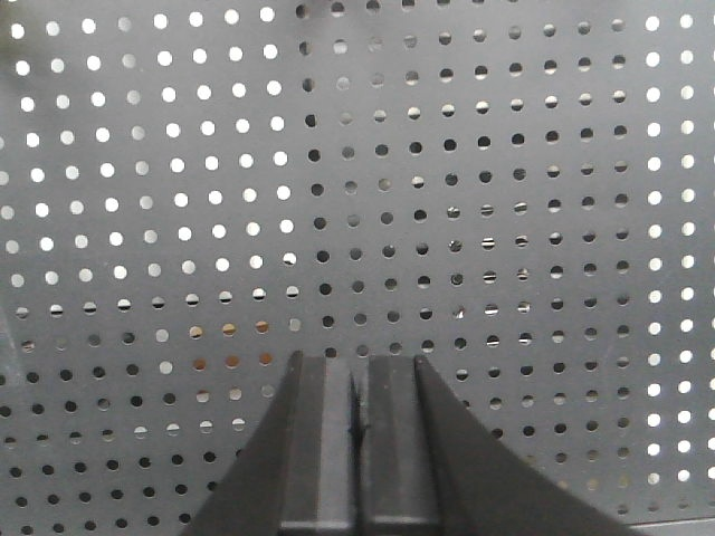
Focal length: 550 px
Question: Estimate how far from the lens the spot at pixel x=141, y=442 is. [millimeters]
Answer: 272

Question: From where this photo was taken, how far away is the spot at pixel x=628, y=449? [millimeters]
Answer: 278

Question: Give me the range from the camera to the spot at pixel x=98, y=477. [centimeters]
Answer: 27.3

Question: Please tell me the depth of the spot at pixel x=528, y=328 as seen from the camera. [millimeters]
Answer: 266

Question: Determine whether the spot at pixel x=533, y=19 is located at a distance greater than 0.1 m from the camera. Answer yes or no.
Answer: Yes.

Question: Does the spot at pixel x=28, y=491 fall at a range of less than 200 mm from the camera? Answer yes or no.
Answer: No.

